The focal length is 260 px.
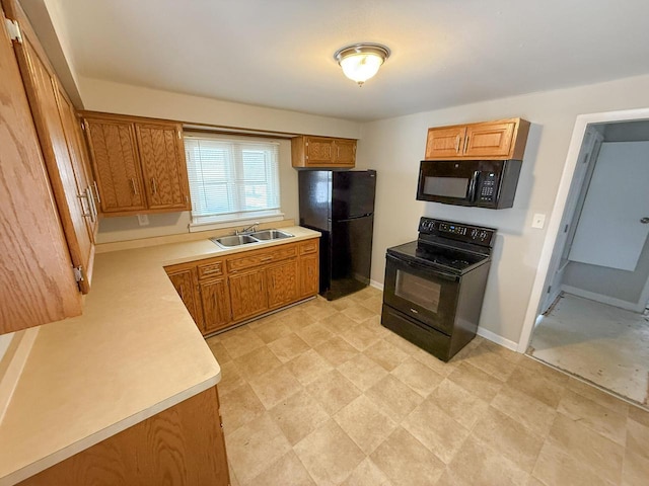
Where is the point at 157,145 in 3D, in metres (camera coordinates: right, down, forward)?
(-1.44, -0.85, 2.23)

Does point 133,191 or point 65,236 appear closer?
point 65,236

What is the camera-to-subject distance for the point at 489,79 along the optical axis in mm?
1835

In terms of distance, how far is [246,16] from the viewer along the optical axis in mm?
1126

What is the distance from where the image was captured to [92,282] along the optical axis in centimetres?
175

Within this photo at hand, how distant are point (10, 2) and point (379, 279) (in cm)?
367

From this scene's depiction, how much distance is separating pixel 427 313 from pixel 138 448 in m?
2.18

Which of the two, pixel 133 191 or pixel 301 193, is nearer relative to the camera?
pixel 133 191

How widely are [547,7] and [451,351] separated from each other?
2.33 metres

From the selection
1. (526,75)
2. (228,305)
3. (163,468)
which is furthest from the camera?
(228,305)

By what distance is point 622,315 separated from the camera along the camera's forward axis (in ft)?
10.2

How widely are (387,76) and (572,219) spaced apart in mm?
3063

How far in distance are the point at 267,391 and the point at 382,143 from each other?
307 centimetres

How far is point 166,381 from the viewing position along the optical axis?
37.7 inches

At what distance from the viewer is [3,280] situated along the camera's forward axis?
1.90ft

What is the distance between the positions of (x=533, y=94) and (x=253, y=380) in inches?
130

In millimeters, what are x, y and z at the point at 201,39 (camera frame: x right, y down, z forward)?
(-638, -1053, 1331)

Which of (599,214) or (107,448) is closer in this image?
(107,448)

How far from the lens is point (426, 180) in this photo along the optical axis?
2.60 m

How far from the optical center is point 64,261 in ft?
2.27

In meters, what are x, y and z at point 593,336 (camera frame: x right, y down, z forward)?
(2.82, 0.98, 2.70)

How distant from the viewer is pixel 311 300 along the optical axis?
3379 mm

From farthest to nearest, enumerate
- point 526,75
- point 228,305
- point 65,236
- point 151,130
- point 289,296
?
1. point 289,296
2. point 228,305
3. point 151,130
4. point 526,75
5. point 65,236
